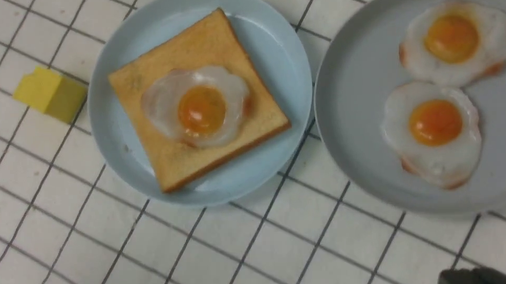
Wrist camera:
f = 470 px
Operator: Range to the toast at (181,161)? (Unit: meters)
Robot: Approximately 0.379 m.
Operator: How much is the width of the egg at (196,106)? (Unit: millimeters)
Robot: Approximately 83 mm.
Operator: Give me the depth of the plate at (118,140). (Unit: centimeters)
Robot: Approximately 40.8 cm.
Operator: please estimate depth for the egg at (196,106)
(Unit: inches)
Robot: Approximately 14.6 in.
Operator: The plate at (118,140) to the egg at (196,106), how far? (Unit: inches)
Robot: Approximately 3.3 in.
